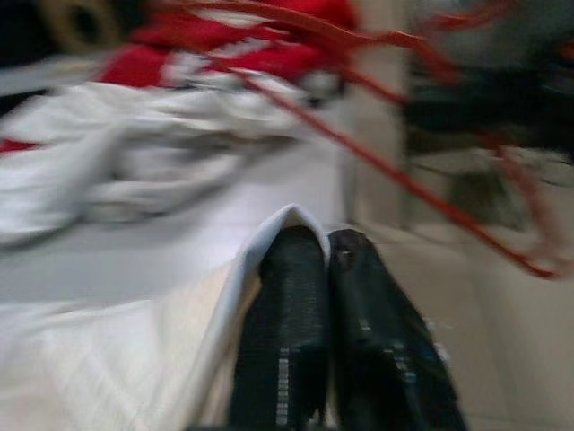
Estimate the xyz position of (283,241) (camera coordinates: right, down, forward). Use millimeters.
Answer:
(-1, 5, 80)

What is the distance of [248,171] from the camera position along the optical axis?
40.5cm

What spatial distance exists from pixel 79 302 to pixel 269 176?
211 mm

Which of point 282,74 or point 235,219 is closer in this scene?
point 235,219

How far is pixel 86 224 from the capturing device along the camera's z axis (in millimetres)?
382

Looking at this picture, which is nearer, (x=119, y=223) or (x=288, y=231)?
(x=288, y=231)

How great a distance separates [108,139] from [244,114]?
0.136 meters

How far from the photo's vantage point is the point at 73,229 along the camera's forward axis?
14.94 inches

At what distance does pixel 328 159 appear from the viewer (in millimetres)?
400

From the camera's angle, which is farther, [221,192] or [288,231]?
[221,192]

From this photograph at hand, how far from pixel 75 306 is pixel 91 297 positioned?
0.013 m

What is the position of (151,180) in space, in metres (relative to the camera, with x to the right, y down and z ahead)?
(-0.134, -0.036, 0.358)

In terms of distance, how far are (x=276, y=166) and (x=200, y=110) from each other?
0.344 feet

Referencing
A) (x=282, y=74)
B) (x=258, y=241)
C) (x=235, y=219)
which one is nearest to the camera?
(x=258, y=241)

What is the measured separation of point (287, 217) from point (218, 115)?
1.105 feet

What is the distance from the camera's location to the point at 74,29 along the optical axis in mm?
1033

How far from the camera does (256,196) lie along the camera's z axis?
1.209 ft

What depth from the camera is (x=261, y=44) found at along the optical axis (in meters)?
0.513

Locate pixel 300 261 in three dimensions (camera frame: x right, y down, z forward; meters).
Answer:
(0.002, 0.009, 0.072)

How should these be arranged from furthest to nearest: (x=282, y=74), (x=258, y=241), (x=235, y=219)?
(x=282, y=74), (x=235, y=219), (x=258, y=241)

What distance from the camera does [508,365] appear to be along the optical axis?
33.05 inches

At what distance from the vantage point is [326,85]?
50.0 centimetres
